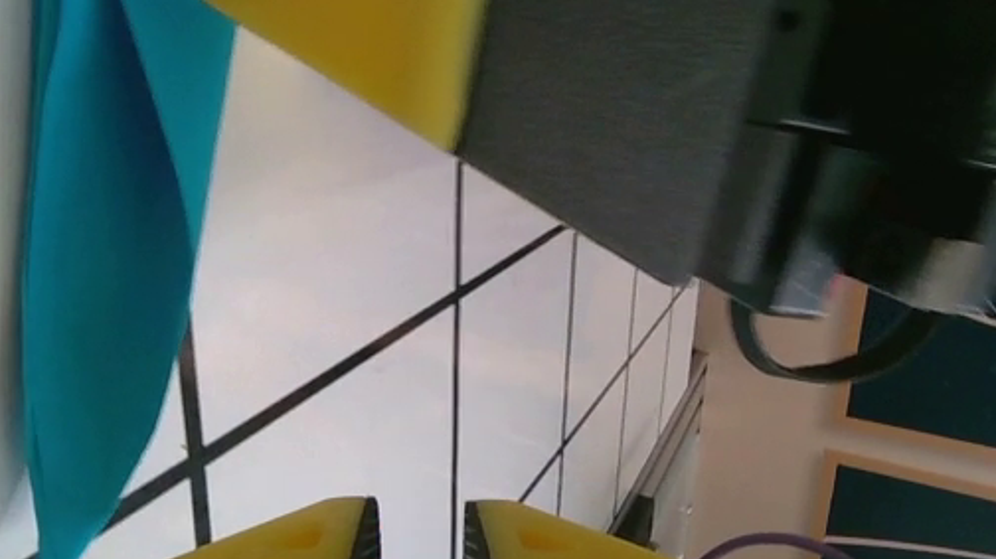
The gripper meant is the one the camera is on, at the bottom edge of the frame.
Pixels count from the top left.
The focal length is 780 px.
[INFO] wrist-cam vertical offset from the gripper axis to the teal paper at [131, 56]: up: 5 cm
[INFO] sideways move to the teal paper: left: 4 cm
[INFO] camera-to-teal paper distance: 11 cm
